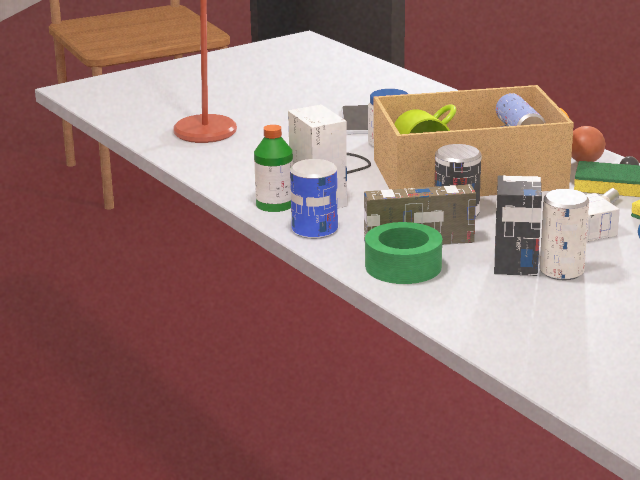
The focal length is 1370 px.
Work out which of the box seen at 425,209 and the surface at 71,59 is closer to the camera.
box seen at 425,209
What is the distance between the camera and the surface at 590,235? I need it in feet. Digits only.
7.0
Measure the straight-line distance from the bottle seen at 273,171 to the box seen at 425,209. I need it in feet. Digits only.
0.9
